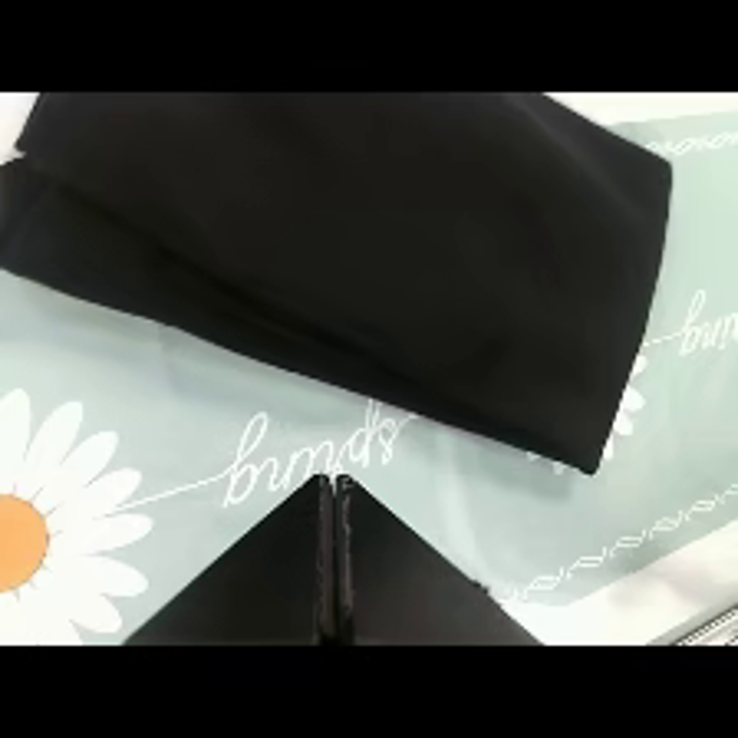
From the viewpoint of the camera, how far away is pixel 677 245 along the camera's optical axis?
0.50 meters

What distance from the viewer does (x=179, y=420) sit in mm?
342

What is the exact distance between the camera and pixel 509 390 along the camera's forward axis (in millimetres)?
429

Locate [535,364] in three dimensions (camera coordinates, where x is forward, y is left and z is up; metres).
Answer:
(0.438, -0.106, 0.010)

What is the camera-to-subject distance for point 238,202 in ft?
1.17

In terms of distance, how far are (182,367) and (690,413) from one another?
33.2cm

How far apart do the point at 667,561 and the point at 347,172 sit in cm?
31.1

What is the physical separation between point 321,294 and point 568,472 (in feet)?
0.60

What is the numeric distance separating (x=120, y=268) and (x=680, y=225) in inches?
13.92

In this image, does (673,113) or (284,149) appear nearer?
(284,149)

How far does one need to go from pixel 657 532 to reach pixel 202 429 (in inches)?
11.79

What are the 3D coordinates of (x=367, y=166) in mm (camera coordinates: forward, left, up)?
(389, -12, 106)

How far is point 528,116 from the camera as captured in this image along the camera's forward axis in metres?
0.44

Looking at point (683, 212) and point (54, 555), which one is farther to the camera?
point (683, 212)

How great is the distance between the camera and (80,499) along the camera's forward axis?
32.1 cm

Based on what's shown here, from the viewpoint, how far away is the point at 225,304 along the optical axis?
13.89 inches

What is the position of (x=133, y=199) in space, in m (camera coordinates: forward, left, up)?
(0.333, 0.089, 0.077)

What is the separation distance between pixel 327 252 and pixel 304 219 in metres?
0.02

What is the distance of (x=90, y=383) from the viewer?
0.32 meters

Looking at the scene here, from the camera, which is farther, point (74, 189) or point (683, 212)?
point (683, 212)

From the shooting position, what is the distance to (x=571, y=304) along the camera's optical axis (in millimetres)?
452
